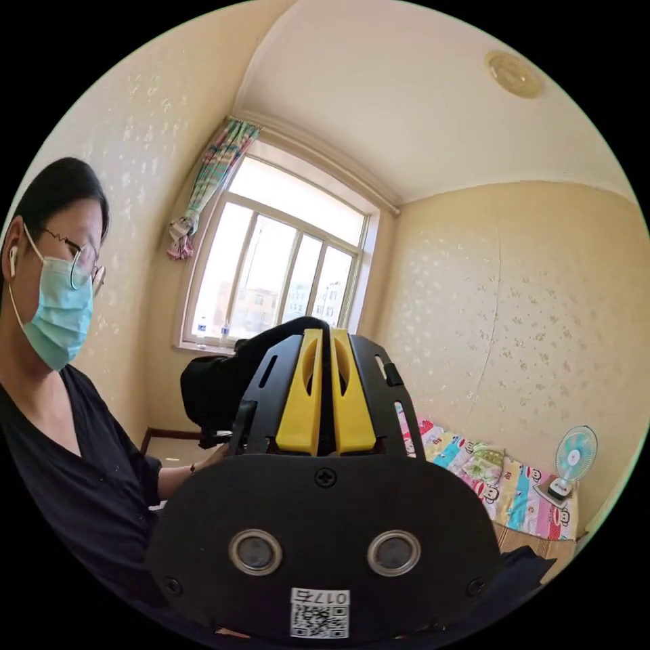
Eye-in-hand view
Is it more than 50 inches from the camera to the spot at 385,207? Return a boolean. true
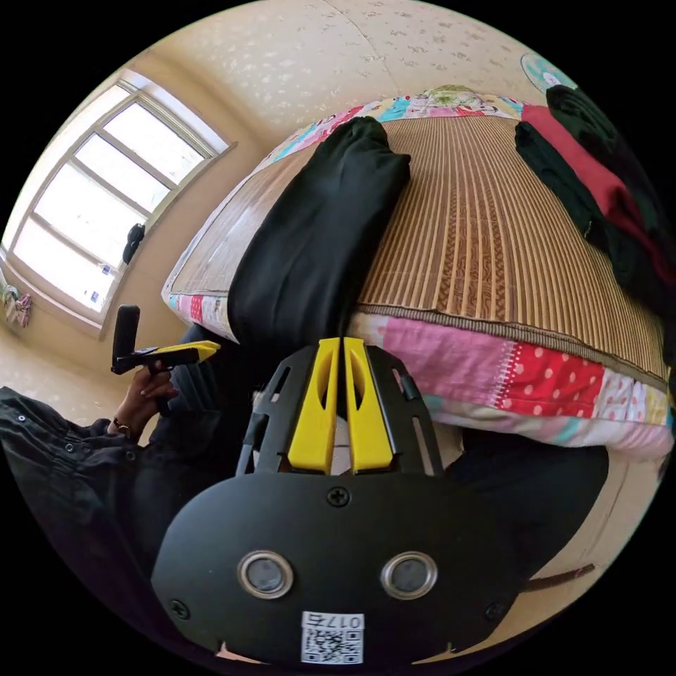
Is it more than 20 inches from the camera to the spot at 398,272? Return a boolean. false
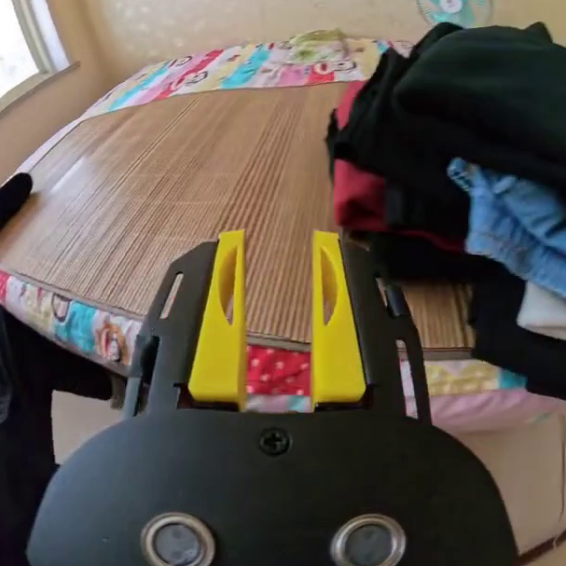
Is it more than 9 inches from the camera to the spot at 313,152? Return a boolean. true
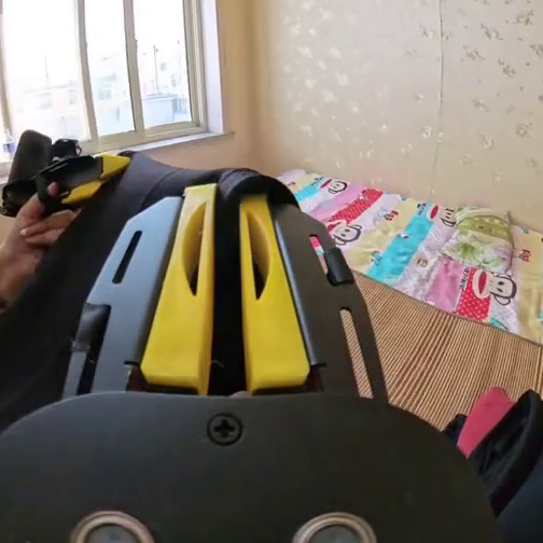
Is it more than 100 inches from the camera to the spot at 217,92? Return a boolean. false
